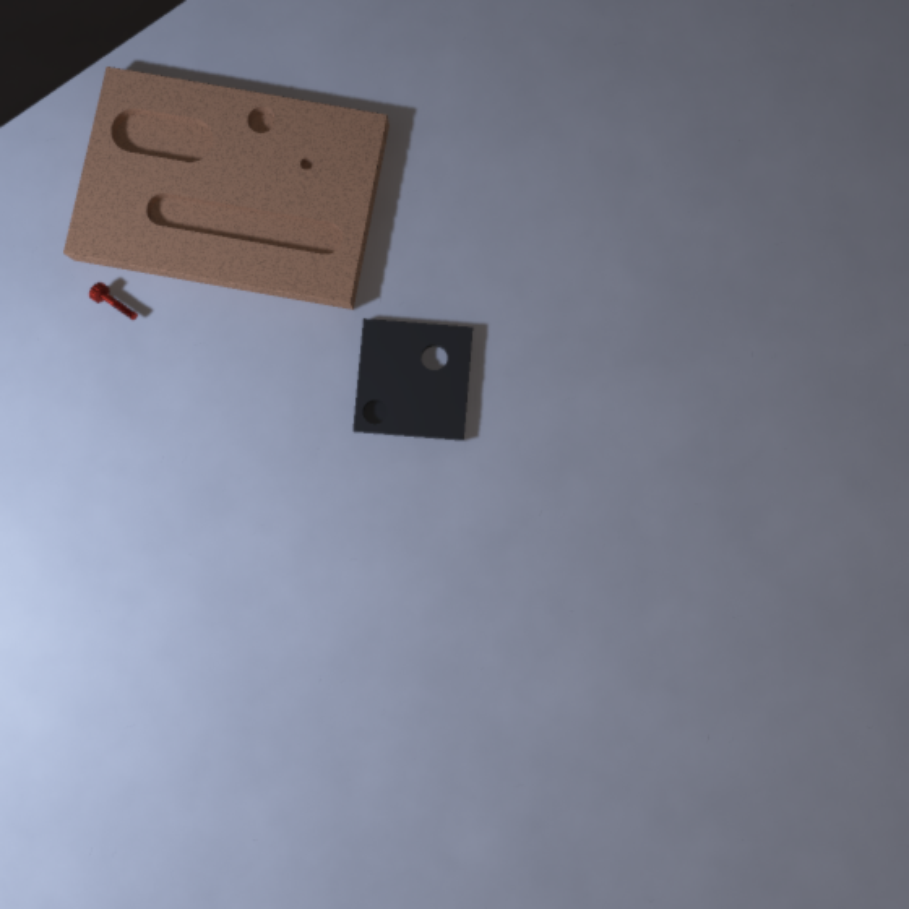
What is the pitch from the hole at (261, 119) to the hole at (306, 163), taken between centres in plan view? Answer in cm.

4.7

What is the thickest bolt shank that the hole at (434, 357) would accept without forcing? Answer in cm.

1.9

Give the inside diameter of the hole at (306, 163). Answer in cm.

0.9

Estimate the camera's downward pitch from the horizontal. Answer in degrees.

85

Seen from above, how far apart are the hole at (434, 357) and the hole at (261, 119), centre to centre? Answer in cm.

21.2

